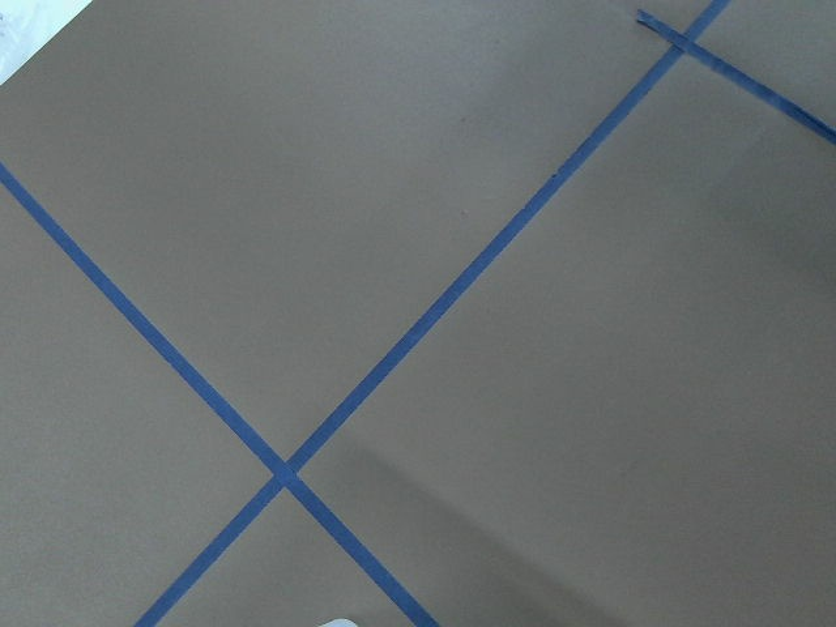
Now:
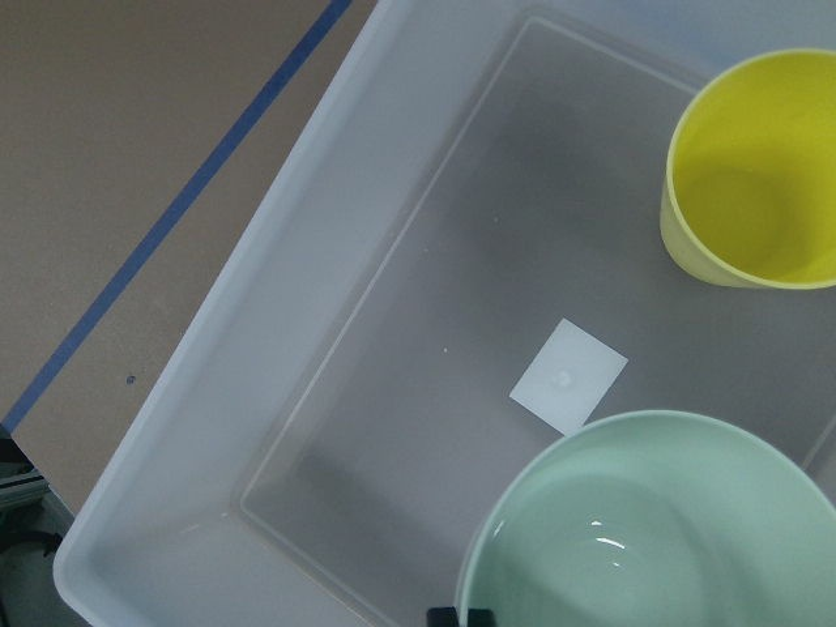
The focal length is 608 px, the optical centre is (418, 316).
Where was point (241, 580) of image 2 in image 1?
out of view
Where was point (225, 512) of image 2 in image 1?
out of view
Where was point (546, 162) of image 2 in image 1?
out of view
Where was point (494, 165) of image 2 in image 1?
out of view
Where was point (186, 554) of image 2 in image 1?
out of view
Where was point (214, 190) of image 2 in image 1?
out of view
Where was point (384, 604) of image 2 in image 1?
out of view
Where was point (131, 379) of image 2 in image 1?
out of view
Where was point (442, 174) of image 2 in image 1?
out of view
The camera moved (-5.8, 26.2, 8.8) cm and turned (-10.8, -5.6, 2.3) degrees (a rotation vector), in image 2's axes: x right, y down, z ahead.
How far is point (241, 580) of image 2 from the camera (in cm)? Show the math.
In image 1: out of view, so can't triangulate
Estimated depth ≈ 27.8 cm
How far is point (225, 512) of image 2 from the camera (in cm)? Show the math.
In image 1: out of view, so can't triangulate
Estimated depth ≈ 31.0 cm
